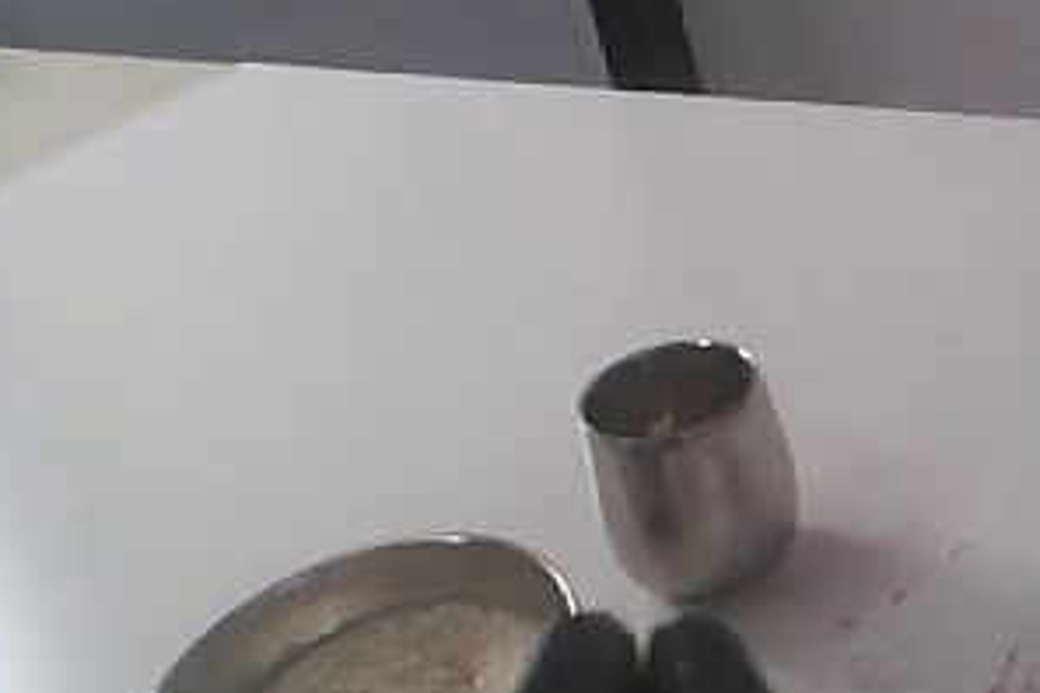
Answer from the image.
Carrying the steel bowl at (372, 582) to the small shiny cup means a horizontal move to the right in the frame.
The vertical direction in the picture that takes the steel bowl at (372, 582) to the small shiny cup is up.
